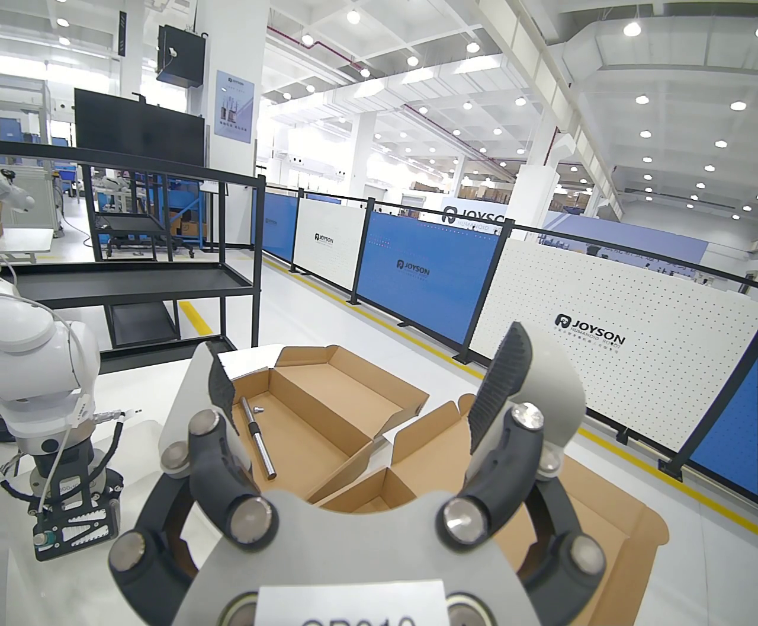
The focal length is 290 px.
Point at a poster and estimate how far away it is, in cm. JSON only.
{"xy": [235, 94], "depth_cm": 250.6}
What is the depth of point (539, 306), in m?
1.676
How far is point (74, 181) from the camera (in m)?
3.419
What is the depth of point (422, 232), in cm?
225.6
